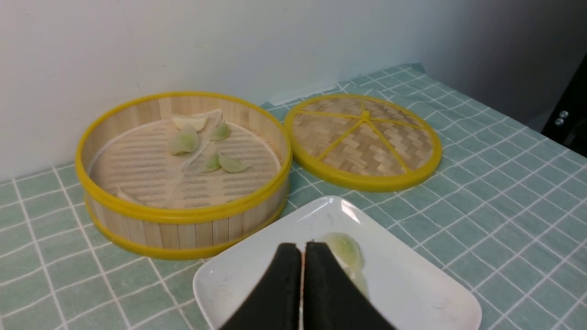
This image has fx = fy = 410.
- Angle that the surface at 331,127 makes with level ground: 11°
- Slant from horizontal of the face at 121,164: 1°
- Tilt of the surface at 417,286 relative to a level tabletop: 6°
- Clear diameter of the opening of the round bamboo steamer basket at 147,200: 255 mm
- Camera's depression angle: 38°
